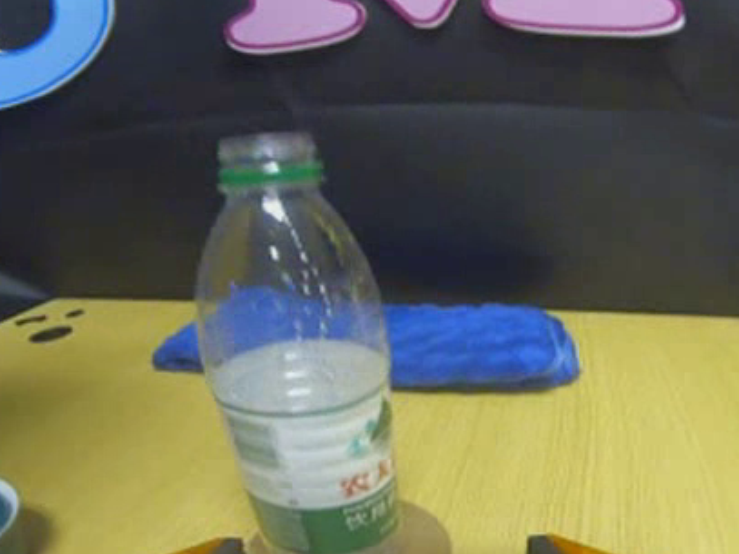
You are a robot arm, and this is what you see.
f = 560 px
please estimate depth for the spot at (37,53)
Answer in a sentence.
The estimated depth of the spot at (37,53) from the camera is 494 mm.
Which sits in front relative to the camera, the spot at (322,545) or the spot at (710,109)? Answer in a sentence.
Of the spot at (322,545) and the spot at (710,109), nearest the camera position is the spot at (322,545).
hey which is further back, the spot at (256,409) or the spot at (327,142)
Answer in a sentence.
Out of the spot at (256,409) and the spot at (327,142), the one further from the camera is the spot at (327,142).
Give me the depth of the spot at (29,331). Answer in a sentence.
The spot at (29,331) lies at roughly 587 mm from the camera.
Give me the depth of the spot at (492,286). Tell me briefly.
The depth at the spot at (492,286) is 556 mm.
